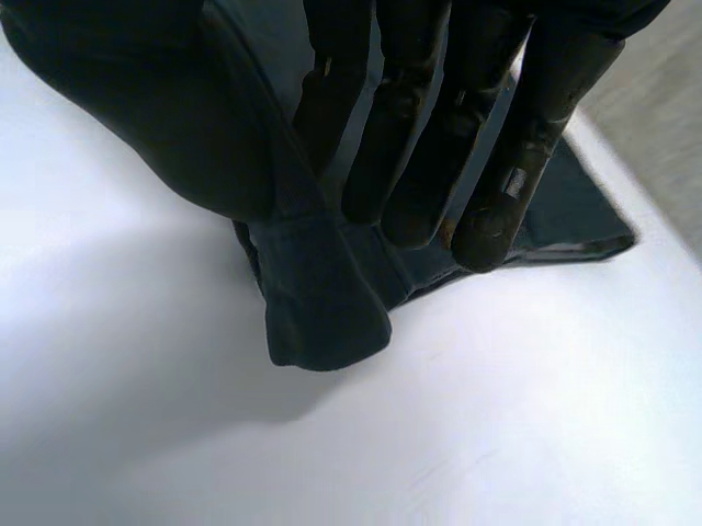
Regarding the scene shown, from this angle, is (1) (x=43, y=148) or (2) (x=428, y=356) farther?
(2) (x=428, y=356)

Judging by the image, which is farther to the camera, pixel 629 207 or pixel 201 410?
pixel 629 207

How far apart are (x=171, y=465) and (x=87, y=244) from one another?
82 millimetres

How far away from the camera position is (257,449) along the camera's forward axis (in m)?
0.147

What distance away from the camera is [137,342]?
5.76 inches

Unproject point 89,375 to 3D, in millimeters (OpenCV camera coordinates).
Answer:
(-81, 37, 135)

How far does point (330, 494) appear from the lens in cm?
15.0

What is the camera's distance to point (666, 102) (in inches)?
21.59

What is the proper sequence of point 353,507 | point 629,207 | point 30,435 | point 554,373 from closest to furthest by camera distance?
point 30,435 < point 353,507 < point 554,373 < point 629,207

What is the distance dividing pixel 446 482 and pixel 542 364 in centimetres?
10.7

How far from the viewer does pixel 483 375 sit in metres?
0.218

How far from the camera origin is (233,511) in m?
0.135

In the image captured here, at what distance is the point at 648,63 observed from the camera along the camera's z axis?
1.824ft

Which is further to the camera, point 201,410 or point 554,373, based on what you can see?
point 554,373

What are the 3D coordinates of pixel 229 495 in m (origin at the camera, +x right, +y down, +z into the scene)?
(-0.037, 0.075, 0.136)

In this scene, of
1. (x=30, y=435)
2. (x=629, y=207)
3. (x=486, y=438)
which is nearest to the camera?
(x=30, y=435)

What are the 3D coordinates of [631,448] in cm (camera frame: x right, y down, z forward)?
(17.0, 11.3, 25.5)

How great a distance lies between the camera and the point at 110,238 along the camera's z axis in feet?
0.521

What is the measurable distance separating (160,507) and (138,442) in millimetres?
20

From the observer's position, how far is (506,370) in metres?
0.229

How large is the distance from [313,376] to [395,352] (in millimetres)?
45

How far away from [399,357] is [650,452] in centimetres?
19.3

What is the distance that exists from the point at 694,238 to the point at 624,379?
1.245ft
